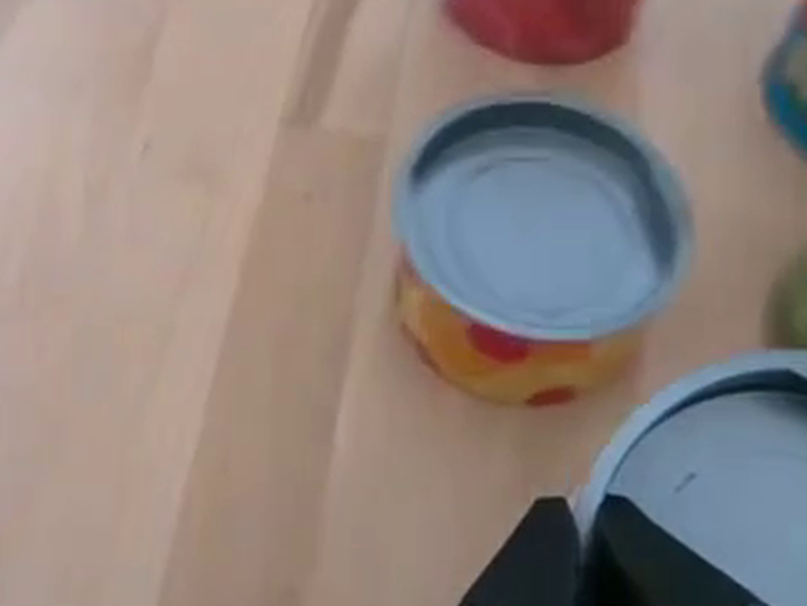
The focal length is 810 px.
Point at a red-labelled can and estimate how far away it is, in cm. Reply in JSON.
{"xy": [546, 18], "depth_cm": 21.8}
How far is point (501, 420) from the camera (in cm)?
18.7
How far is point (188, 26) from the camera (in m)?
0.28
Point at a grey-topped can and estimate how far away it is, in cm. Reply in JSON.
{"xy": [790, 460], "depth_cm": 11.7}
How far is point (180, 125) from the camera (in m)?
0.26
